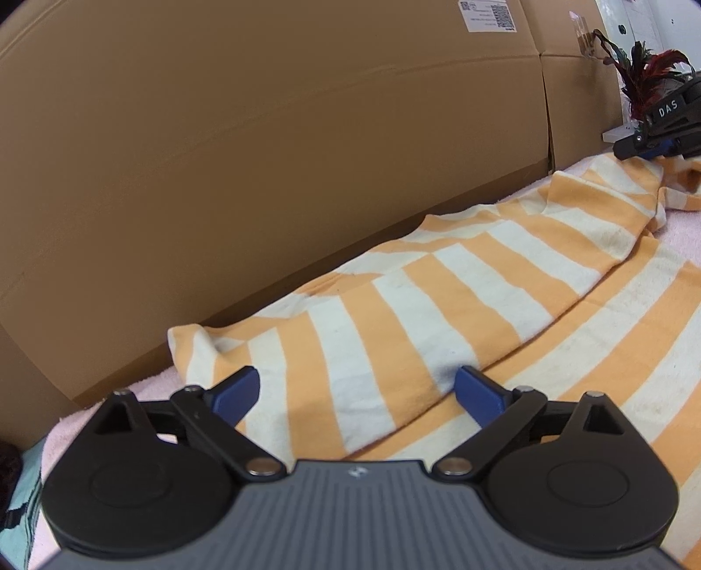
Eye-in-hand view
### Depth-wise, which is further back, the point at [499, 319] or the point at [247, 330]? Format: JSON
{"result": "point at [247, 330]"}

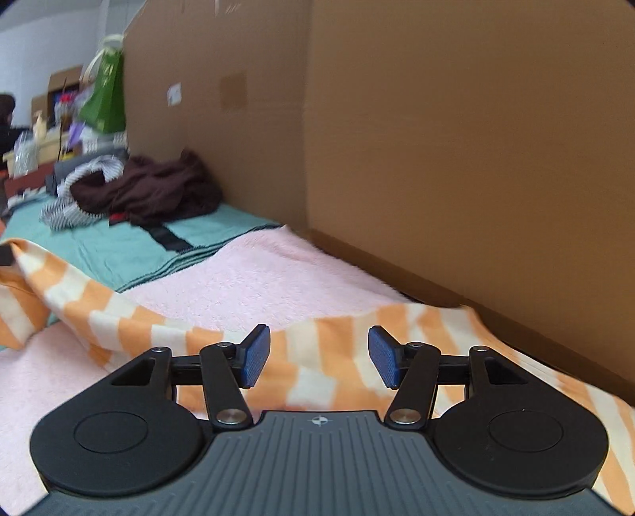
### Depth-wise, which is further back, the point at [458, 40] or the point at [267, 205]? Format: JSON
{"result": "point at [267, 205]"}

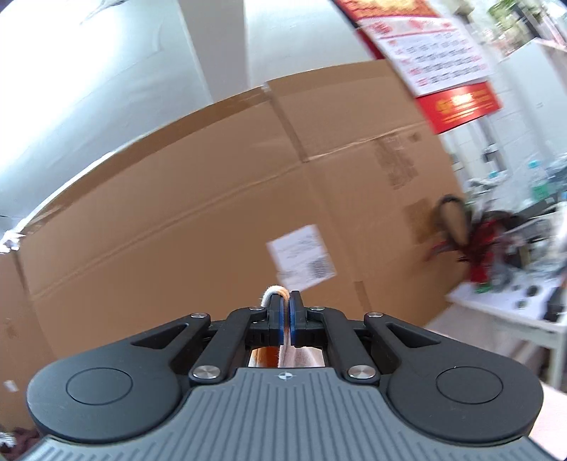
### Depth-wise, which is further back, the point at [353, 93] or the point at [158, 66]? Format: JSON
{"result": "point at [158, 66]"}

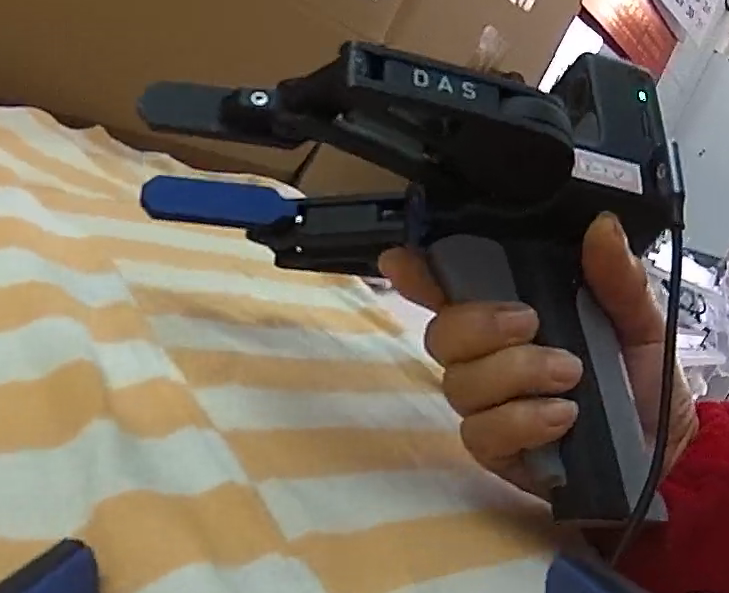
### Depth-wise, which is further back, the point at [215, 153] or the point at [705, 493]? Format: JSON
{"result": "point at [215, 153]"}

